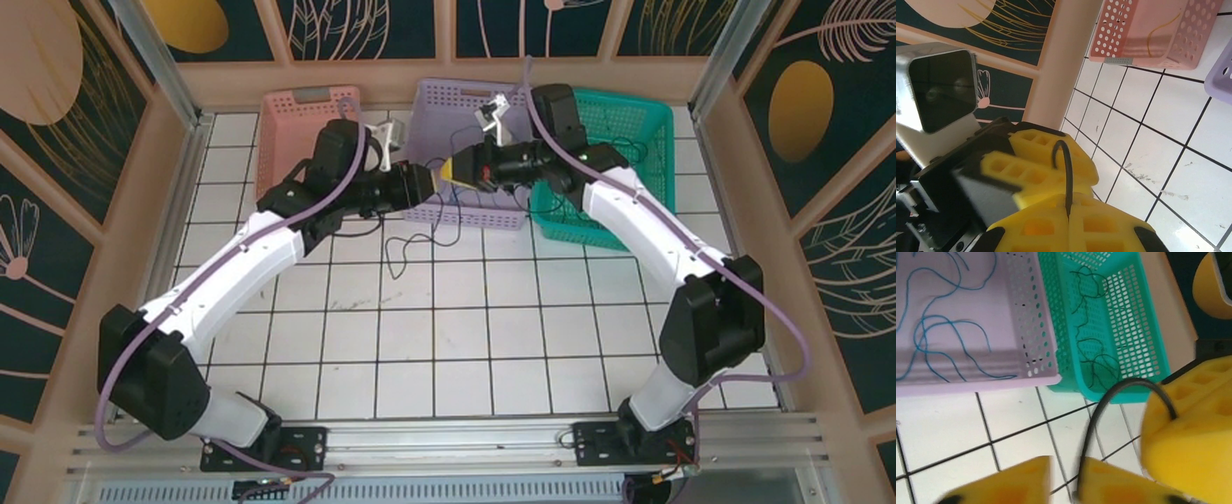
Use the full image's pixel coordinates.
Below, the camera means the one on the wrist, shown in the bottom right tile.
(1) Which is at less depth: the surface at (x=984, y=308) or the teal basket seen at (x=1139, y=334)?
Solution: The surface at (x=984, y=308).
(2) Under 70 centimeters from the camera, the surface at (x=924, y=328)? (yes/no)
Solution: Yes.
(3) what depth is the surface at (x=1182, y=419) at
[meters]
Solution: 0.09 meters.
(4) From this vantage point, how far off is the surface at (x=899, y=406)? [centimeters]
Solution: 28 centimeters.
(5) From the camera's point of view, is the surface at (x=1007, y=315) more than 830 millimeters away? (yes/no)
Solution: No.
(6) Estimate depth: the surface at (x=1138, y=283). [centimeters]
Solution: 54 centimeters.
